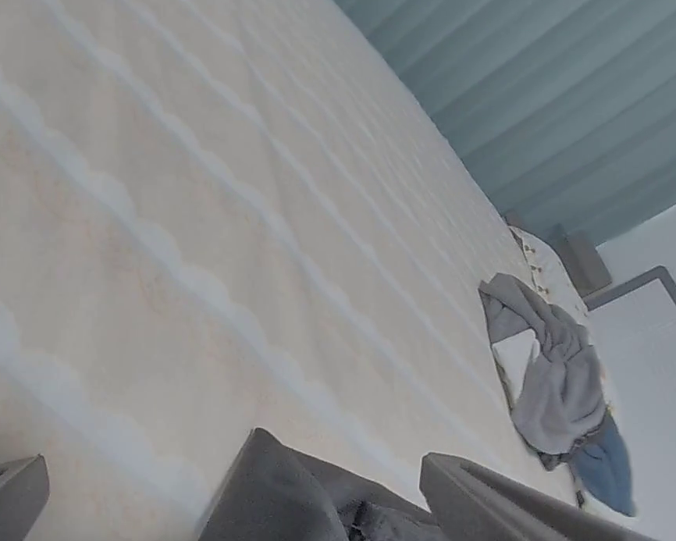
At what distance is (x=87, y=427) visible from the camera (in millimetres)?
104

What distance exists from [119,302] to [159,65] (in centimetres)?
16.8

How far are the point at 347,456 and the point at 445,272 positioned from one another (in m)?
0.324

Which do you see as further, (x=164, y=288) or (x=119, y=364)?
(x=164, y=288)

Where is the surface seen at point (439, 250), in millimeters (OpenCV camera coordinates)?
(124, -23, 503)

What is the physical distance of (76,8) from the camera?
6.98 inches

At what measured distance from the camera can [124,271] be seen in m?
0.140

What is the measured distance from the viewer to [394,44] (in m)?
1.312

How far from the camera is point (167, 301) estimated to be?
0.151 meters

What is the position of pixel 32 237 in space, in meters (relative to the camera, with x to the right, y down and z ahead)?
(-0.104, -0.012, 0.113)

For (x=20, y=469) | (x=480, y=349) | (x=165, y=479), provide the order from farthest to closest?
1. (x=480, y=349)
2. (x=165, y=479)
3. (x=20, y=469)

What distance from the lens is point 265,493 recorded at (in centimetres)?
13.3

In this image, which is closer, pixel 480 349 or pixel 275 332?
pixel 275 332

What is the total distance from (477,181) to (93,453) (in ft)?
5.468

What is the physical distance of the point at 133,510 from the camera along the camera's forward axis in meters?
0.104

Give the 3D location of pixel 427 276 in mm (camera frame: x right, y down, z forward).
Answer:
(92, 6, 422)

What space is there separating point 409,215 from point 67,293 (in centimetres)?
40.2

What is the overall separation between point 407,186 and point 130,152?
41.4 cm

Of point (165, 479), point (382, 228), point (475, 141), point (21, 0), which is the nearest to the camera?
point (165, 479)

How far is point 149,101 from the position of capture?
0.195m

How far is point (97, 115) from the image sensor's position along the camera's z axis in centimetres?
16.0

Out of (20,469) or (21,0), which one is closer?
(20,469)
